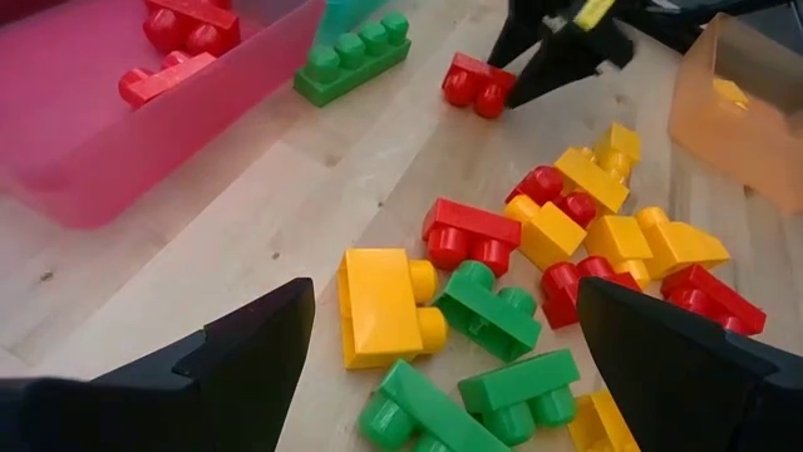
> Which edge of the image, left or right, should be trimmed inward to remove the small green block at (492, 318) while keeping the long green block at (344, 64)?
right
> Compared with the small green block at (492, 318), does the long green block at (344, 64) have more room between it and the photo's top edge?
no
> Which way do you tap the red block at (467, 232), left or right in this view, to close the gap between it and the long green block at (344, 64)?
left
